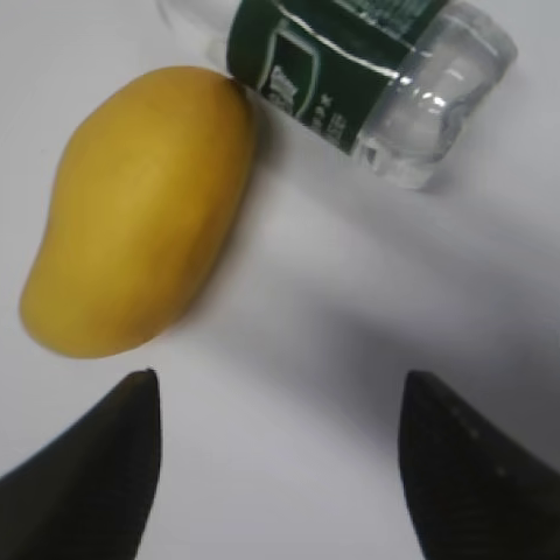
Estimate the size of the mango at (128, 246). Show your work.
True size ≈ 11.1 cm
Endpoints: (93, 357), (186, 68)
Size in pixels = √((186 - 93)² + (357 - 68)²) = 304 px
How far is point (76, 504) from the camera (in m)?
0.076
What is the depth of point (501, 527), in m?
0.072
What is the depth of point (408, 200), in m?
0.225
